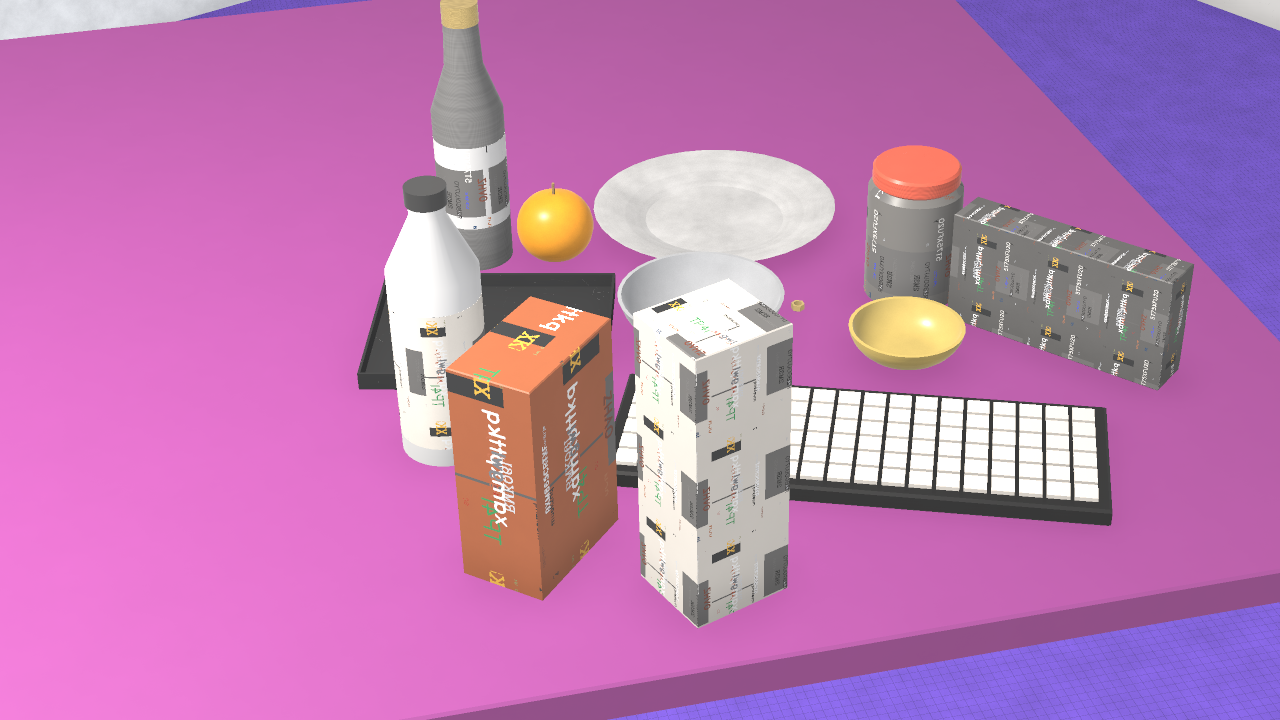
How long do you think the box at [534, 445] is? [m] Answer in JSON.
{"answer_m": 0.20}
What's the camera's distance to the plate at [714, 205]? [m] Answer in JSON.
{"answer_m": 1.75}
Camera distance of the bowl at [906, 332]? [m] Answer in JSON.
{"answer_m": 1.57}
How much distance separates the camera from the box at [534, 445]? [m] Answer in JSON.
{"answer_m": 1.24}
